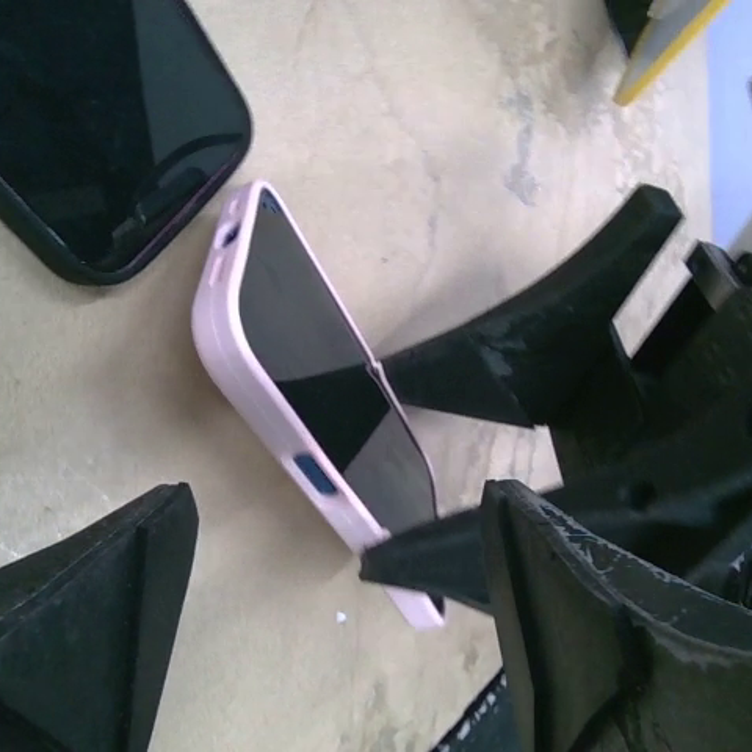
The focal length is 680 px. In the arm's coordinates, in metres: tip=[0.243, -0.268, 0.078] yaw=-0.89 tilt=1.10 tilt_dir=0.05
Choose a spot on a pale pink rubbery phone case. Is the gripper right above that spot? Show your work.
Pale pink rubbery phone case: pixel (242, 379)
Where the gripper would land: (161, 463)
Gap right in the image ≈ -0.013 m, after correcting for the viewing angle (in raw pixels, the point is right of the landing spot)
Gap up in the image ≈ 0.026 m
Image right, in the arm's axes = (cos(yaw), sin(yaw)) = (cos(-0.89), sin(-0.89)) = (0.629, -0.777)
Image up, in the arm's axes = (-sin(yaw), cos(yaw)) = (0.777, 0.629)
Move = gap right × image right + gap up × image up = -0.013 × (0.629, -0.777) + 0.026 × (0.777, 0.629) = (0.012, 0.026) m
Goal = tip + move = (0.243, -0.268) + (0.012, 0.026) = (0.255, -0.242) m
Distance to move = √(0.012² + 0.026²) = 0.029 m
Lined up (within 0.02 m)? 0.029 ≥ 0.02, so no
